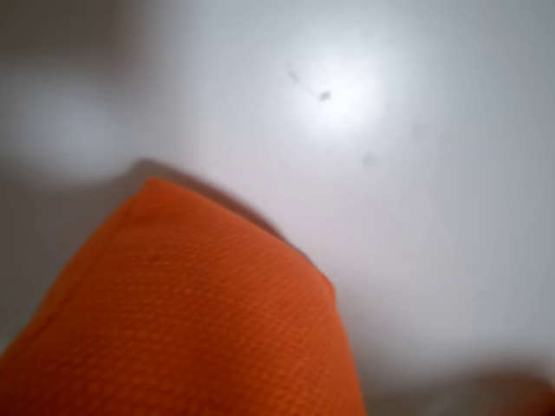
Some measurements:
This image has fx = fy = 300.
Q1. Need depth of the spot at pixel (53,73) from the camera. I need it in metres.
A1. 0.065 metres

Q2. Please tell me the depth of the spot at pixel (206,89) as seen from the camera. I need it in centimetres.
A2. 7.2 centimetres

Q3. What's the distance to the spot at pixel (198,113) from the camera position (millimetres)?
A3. 75 millimetres

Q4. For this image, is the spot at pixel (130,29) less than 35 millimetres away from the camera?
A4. no

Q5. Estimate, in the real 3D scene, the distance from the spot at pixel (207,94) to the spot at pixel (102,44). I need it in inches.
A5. 0.9 inches

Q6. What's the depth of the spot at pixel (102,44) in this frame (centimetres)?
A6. 6.4 centimetres

